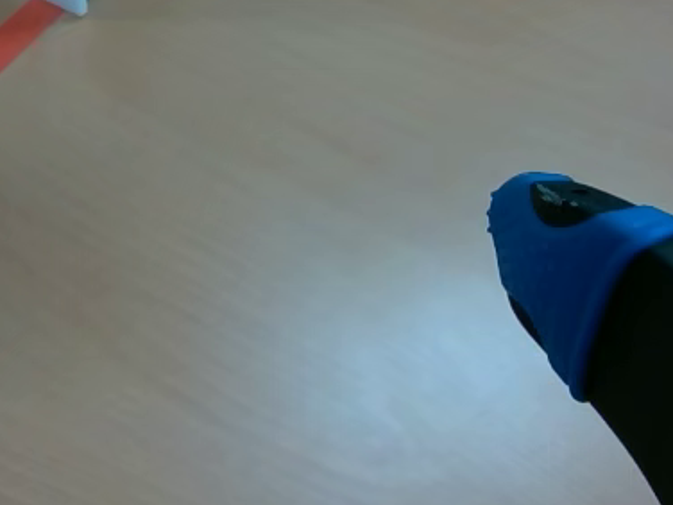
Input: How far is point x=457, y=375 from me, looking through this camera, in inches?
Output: about 11.8 inches
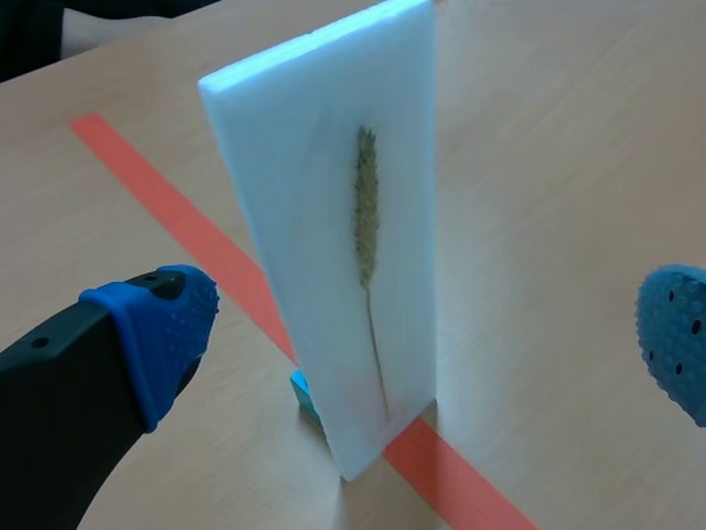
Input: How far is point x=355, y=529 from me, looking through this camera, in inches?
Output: about 6.9 inches
